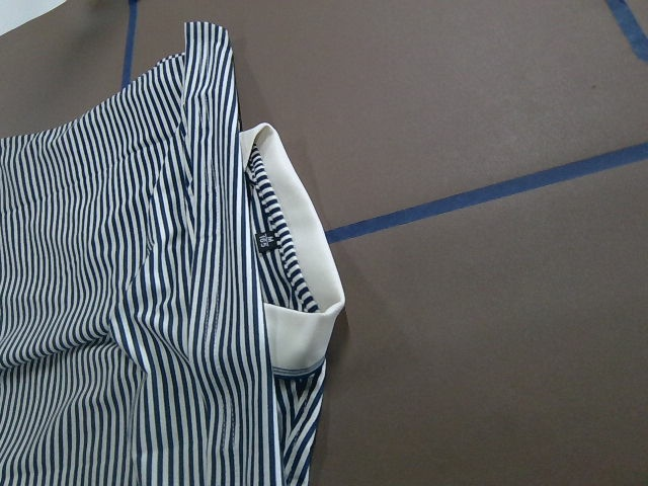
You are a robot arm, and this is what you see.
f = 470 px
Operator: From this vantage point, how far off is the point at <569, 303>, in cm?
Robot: Somewhere near 24.5 cm.
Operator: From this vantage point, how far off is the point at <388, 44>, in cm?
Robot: Somewhere near 35.8 cm.
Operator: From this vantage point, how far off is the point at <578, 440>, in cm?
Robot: Somewhere near 22.0 cm.
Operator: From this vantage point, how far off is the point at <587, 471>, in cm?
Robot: Somewhere near 21.5 cm.
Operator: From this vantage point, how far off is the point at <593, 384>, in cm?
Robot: Somewhere near 22.7 cm.
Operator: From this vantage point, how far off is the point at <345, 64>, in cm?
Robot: Somewhere near 36.6 cm.
